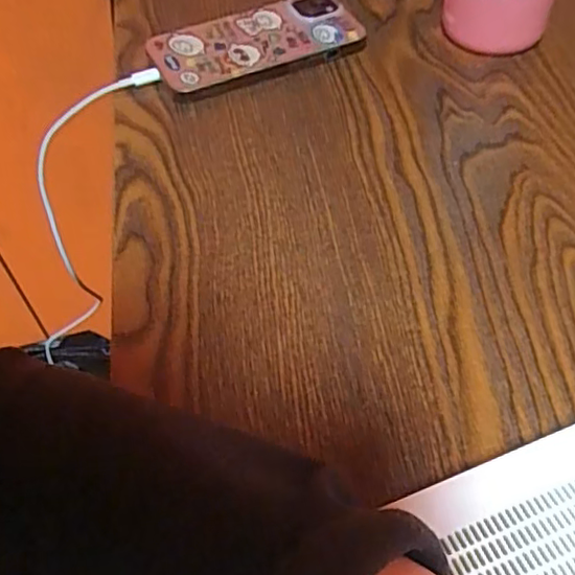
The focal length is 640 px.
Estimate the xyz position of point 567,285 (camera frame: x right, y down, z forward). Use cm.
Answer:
(14.3, 0.0, 32.3)

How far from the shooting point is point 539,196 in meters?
0.364

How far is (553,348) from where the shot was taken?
0.300 meters

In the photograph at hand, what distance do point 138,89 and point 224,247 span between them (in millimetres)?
165

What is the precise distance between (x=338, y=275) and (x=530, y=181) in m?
0.130

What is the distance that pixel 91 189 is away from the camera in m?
0.727

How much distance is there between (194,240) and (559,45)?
0.291 m

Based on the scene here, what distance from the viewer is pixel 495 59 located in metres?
0.441

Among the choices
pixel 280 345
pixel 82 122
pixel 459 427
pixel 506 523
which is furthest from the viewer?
pixel 82 122

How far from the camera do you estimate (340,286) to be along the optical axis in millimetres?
333

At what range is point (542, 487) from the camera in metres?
0.225

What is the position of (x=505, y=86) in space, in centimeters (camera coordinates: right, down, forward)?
(14.1, -12.6, 42.3)

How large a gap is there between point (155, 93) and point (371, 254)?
0.207 m

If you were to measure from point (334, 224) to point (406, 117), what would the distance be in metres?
0.101

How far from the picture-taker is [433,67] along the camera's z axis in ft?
1.456

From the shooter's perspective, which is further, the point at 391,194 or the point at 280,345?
the point at 391,194

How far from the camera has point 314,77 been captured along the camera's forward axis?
1.470 feet

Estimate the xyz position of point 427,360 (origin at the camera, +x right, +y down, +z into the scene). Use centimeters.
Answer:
(6.7, 3.6, 30.1)

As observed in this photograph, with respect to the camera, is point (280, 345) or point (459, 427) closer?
point (459, 427)

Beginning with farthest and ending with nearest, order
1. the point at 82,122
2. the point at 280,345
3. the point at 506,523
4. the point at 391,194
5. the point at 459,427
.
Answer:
1. the point at 82,122
2. the point at 391,194
3. the point at 280,345
4. the point at 459,427
5. the point at 506,523

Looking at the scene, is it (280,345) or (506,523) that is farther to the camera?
(280,345)

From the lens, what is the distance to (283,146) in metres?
0.410

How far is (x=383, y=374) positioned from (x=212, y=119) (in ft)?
0.731
